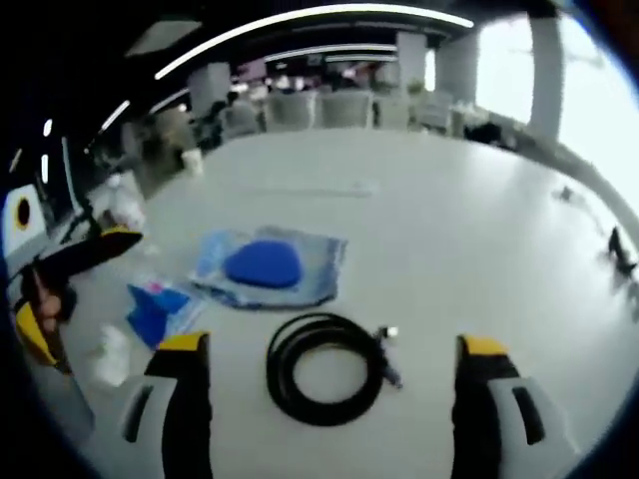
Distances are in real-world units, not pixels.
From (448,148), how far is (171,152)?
18.408 ft

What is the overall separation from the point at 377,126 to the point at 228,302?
2964 mm

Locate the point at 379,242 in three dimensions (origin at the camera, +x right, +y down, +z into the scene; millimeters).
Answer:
(74, -1, 297)

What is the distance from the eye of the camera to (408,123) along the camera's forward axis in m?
2.427

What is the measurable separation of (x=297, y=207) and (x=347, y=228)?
11.3 centimetres

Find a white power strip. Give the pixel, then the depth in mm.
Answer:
(319, 190), 424 mm

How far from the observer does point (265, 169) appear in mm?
545

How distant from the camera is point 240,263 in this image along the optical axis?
0.880ft

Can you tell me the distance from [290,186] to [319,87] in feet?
10.043

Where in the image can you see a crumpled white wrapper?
(110, 354)

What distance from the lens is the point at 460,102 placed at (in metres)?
2.258

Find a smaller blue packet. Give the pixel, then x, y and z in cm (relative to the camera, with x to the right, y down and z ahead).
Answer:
(158, 305), at (-21.9, 8.0, 20.0)

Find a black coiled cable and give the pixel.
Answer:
(283, 371)

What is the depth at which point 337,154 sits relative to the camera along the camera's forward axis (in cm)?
58.2

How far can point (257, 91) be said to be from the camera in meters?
2.539

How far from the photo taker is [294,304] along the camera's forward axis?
0.728ft

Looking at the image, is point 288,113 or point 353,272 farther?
point 288,113

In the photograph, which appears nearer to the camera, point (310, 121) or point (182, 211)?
point (182, 211)

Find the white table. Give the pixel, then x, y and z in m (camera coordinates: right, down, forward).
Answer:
[429,230], at (0.161, -0.022, 0.310)

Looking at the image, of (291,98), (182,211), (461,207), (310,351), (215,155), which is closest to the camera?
(310,351)

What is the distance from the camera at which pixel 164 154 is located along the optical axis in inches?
146.25

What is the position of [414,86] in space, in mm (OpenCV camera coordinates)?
(1333, -2422, 2403)
